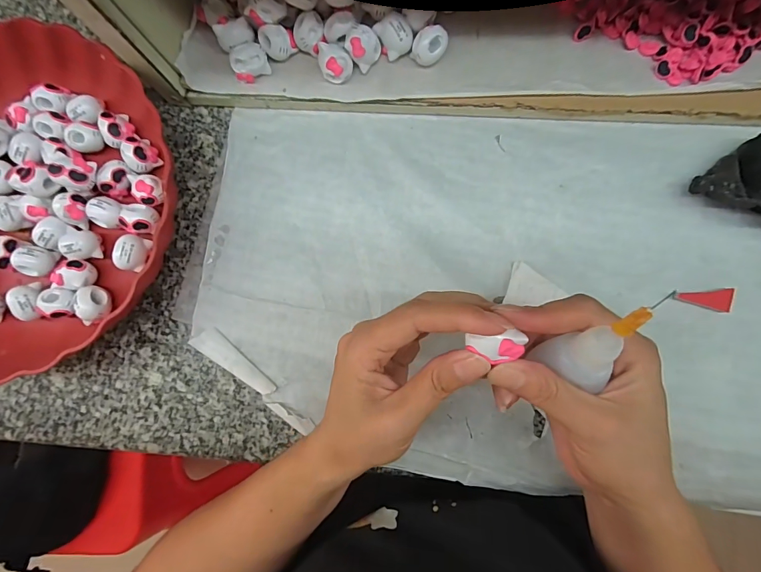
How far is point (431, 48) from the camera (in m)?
0.258
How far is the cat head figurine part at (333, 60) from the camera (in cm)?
27.0
